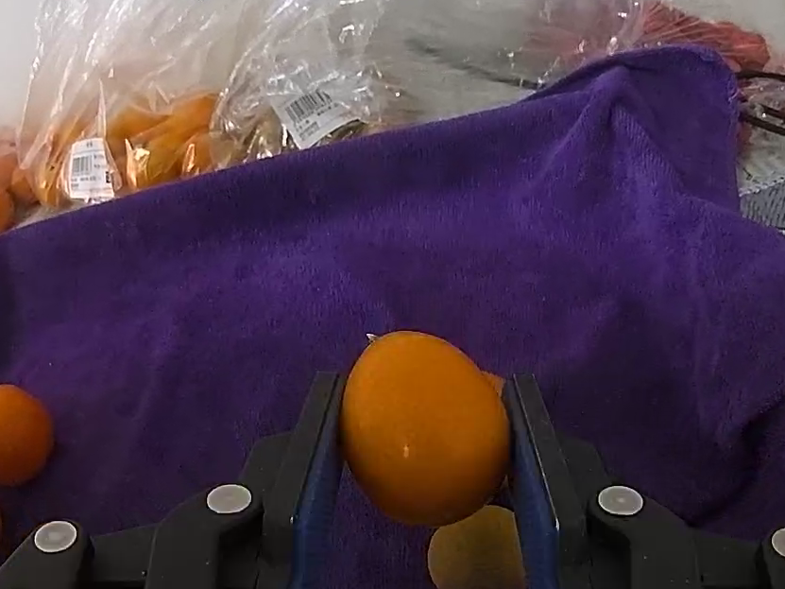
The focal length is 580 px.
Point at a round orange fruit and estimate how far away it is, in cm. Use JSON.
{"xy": [421, 415], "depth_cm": 9.8}
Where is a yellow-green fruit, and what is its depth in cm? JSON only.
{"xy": [473, 556], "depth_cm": 11.6}
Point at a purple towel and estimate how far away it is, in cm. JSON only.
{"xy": [568, 235], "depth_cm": 21.4}
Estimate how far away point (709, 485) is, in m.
0.13
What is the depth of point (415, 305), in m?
0.21
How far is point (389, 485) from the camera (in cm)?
9.5
